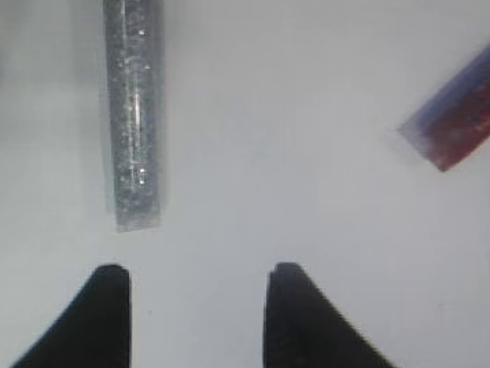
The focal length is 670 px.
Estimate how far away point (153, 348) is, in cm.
23.0
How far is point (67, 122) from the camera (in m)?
0.206
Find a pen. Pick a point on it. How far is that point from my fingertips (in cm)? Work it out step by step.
Where the fingertips would meet: pixel (198, 311), depth ≈ 12.0 cm
Pen: pixel (128, 74), depth ≈ 20.2 cm
Ahead = object depth − fingertip depth = 20.2 − 12.0 = 8.2 cm
Right of the fingertips ≈ -1.9 cm
Down from the fingertips ≈ -4.9 cm
Total distance = √(ahead² + right² + down²) = √(8.2² + (-1.9)² + (-4.9)²) = 9.7 cm
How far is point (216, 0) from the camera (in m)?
0.198
